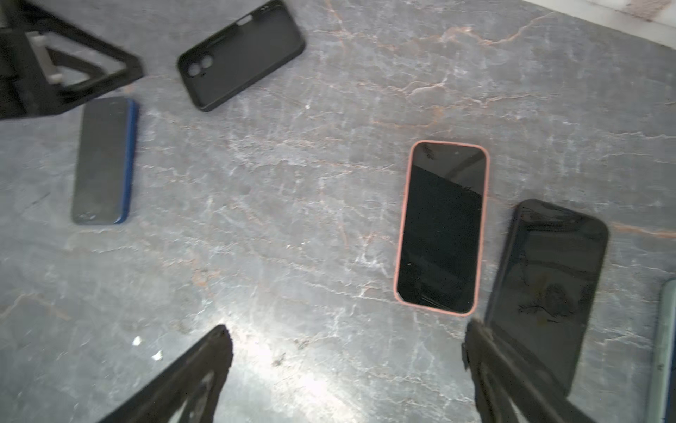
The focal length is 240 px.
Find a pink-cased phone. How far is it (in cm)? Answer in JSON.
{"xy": [443, 227], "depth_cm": 22.7}
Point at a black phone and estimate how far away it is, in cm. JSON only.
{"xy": [549, 278], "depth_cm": 20.9}
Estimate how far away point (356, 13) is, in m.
0.279
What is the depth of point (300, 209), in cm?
25.5
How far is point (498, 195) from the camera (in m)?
0.234
